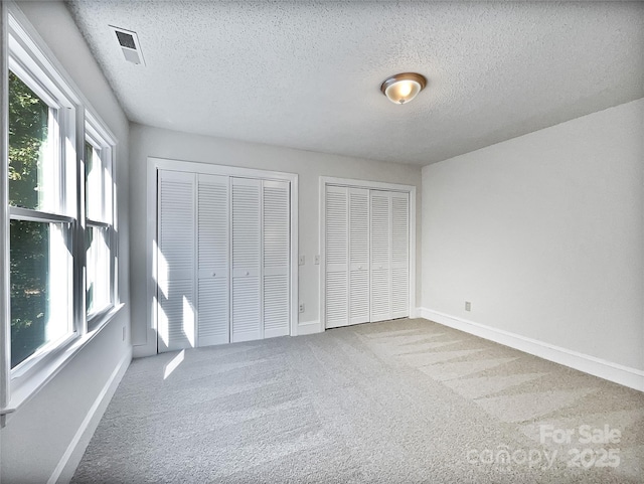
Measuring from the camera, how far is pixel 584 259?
253cm

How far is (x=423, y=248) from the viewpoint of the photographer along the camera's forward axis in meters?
4.35

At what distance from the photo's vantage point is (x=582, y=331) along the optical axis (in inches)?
100

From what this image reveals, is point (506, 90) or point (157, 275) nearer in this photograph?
point (506, 90)

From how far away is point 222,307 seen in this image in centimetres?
315

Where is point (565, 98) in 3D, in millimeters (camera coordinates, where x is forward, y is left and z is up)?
(2184, -1991, 1179)

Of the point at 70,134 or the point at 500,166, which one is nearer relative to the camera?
the point at 70,134

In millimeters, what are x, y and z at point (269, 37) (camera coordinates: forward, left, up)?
(1570, 311, 1204)

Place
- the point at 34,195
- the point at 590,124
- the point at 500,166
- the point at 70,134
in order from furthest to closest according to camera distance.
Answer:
1. the point at 500,166
2. the point at 590,124
3. the point at 70,134
4. the point at 34,195

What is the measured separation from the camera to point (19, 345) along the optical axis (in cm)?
113

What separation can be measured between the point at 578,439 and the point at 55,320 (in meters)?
3.13

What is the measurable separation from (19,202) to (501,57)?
2.72m

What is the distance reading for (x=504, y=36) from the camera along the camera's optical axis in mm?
1545

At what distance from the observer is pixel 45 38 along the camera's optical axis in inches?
47.3

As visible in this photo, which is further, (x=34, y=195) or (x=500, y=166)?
(x=500, y=166)

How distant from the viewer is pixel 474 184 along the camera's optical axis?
3533 mm

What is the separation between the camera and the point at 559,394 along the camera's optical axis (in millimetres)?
2129

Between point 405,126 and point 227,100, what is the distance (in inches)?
68.7

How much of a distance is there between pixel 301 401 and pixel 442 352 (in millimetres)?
1741

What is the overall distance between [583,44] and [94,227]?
11.5 ft

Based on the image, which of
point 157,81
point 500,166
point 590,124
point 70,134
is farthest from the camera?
point 500,166

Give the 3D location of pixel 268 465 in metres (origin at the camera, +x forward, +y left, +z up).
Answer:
(1.47, 0.30, -1.23)

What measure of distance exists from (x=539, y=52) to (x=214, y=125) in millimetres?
2735
